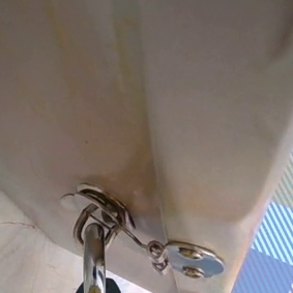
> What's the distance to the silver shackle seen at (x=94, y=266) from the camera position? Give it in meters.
0.083m.
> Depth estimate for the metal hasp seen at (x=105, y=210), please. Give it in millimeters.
90mm.
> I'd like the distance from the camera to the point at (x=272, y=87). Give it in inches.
1.8in.
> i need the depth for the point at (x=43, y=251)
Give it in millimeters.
191mm.
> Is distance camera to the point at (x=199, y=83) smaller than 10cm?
Yes.
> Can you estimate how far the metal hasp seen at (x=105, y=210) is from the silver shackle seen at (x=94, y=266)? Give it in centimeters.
1.3cm.
